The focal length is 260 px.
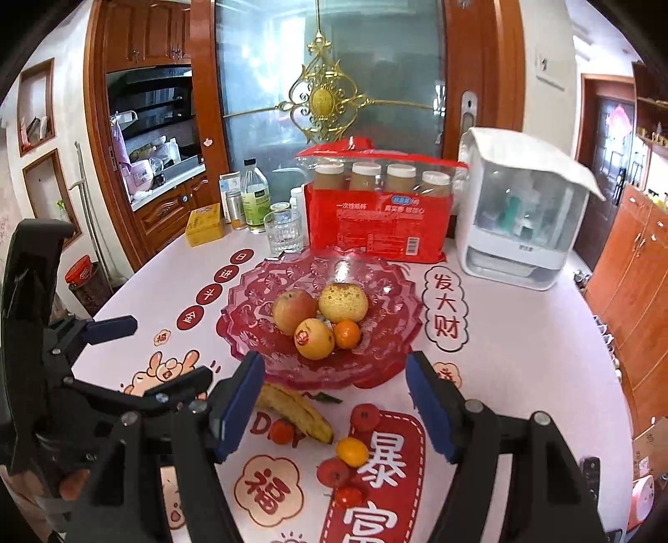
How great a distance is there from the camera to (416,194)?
1.413 ft

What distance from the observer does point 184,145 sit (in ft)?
5.68

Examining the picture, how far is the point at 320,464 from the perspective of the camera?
0.22m

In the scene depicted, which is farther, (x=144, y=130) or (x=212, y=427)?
(x=144, y=130)

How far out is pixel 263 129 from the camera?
1.940 ft

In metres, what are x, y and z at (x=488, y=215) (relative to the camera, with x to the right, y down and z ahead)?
(0.283, -0.133, 0.396)

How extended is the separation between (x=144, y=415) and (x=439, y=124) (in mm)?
684

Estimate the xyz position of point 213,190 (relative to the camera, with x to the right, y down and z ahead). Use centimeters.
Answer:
(-39.3, -31.3, 71.3)

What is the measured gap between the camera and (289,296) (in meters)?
0.36

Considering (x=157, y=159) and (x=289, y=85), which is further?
(x=157, y=159)

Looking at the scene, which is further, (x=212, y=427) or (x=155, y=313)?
(x=155, y=313)

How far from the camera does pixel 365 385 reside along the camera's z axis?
0.32 metres

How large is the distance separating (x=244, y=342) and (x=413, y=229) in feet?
1.19

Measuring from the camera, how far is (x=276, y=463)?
23.8 centimetres

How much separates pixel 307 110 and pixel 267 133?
5.35 inches

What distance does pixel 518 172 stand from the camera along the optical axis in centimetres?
32.9

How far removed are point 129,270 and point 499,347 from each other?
5.675 ft
